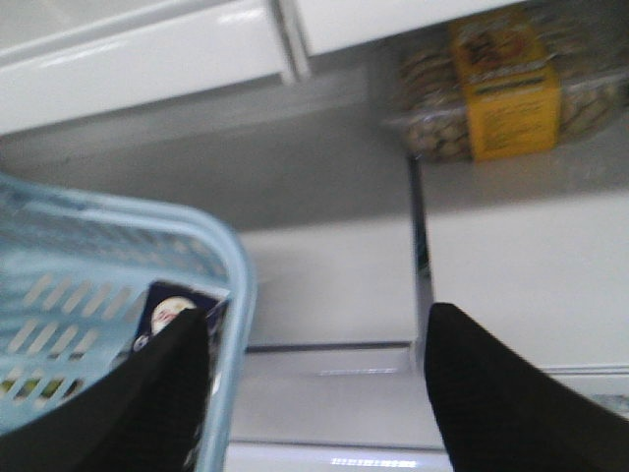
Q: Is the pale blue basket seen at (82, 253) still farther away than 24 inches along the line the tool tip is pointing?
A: No
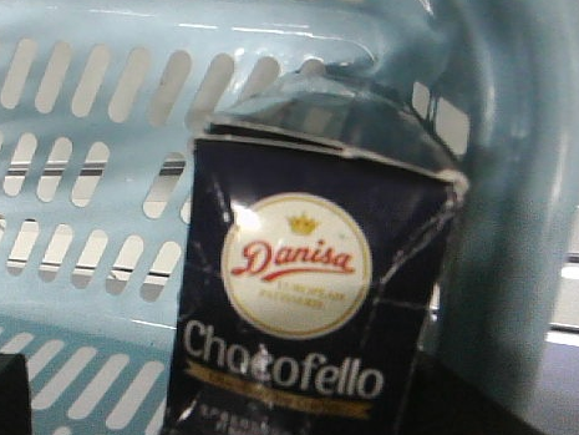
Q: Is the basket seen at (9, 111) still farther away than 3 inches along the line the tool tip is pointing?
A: Yes
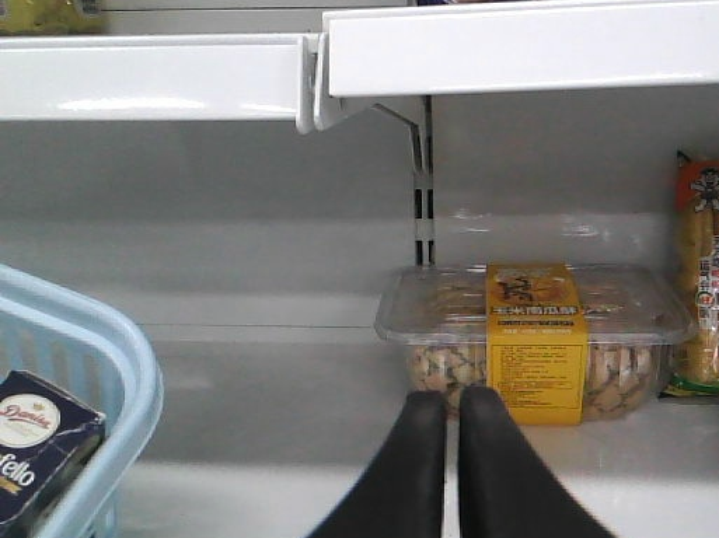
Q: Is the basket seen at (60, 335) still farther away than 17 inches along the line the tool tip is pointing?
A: No
